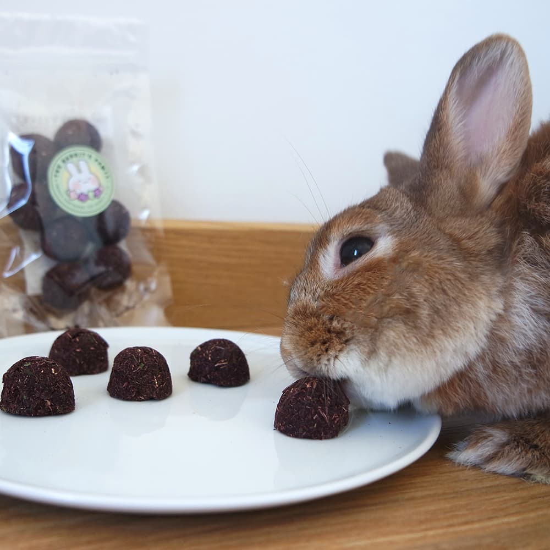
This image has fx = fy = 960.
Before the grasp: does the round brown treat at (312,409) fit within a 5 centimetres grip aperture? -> yep
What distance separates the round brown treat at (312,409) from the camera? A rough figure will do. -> 38 centimetres
